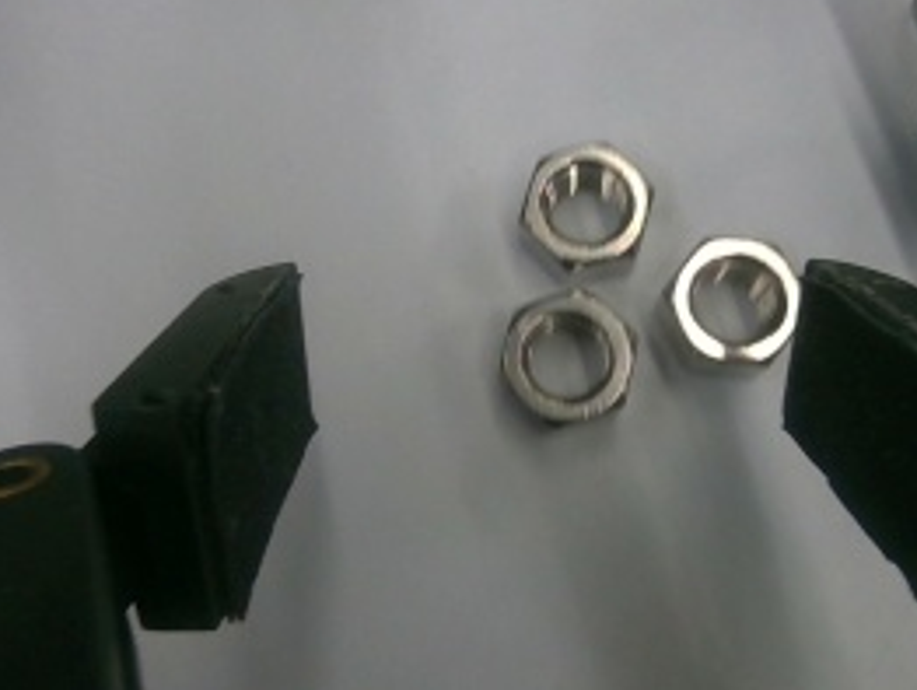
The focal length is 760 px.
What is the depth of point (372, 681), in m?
0.124
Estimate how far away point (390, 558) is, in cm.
12.8
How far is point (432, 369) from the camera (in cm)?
13.5
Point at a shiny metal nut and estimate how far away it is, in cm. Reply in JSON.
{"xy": [572, 309], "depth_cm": 12.8}
